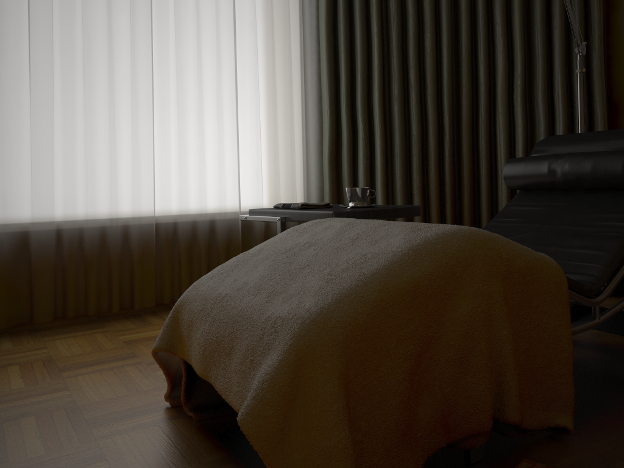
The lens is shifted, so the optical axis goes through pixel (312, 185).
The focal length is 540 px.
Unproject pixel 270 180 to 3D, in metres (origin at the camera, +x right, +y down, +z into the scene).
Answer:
(-0.23, -0.03, 3.02)

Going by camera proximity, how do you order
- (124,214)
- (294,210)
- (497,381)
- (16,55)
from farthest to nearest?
(124,214), (16,55), (294,210), (497,381)

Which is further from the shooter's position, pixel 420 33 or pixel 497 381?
pixel 420 33

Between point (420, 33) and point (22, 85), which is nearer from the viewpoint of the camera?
point (22, 85)

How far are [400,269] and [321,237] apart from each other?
0.35 m

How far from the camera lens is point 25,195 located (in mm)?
2374

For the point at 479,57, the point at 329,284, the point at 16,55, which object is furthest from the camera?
the point at 479,57

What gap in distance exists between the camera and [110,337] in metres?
2.24

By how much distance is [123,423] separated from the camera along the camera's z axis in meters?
1.41

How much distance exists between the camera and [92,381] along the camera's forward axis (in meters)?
1.73

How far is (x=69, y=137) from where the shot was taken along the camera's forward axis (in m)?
2.44

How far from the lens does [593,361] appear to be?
180 cm

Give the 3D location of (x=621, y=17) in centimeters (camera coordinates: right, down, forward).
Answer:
(168, -91, 292)

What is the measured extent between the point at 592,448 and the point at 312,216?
1.09 m

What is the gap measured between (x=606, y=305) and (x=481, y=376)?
180 cm

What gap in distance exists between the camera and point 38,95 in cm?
236

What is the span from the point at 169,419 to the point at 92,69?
171 centimetres

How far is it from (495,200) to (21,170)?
2.41 m

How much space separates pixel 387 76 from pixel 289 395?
2.41 m

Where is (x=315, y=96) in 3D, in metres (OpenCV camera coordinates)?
(0.02, -0.53, 3.18)

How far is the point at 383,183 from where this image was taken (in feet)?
9.82

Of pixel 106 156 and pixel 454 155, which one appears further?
pixel 454 155

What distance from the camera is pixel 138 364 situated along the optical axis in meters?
1.89
